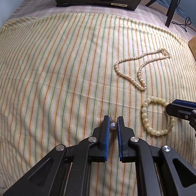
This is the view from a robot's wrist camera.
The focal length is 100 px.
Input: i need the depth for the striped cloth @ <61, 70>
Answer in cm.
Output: Roughly 13.5 cm
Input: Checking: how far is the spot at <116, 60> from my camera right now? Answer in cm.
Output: Roughly 14.9 cm
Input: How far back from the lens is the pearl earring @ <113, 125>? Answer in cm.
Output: Roughly 12.0 cm
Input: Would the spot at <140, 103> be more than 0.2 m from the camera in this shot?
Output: No
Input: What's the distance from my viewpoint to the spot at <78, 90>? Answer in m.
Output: Roughly 0.131 m
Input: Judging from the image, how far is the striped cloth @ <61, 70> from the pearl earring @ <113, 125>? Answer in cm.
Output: Roughly 10.0 cm
